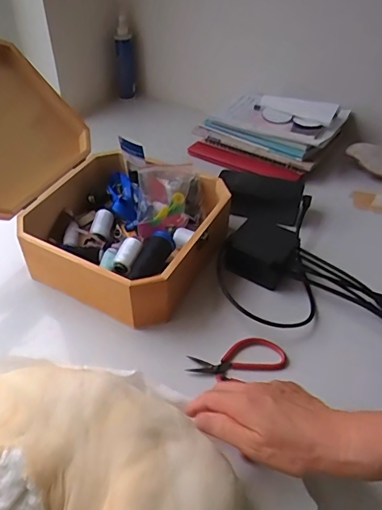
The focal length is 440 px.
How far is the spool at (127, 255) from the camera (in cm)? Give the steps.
Endpoints: (136, 238), (117, 272)
True size ≈ 5.5 cm
Apparent size = √((136 − 117)² + (272 − 238)²) = 39 px
Distance = focal length × true size / apparent size = 440 × 5.5 / 39 = 62.1 cm
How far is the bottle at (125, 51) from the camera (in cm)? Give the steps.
Endpoints: (123, 13), (127, 98)
True size ≈ 18.6 cm
Apparent size = √((127 − 123)² + (98 − 13)²) = 85 px
Distance = focal length × true size / apparent size = 440 × 18.6 / 85 = 96.3 cm
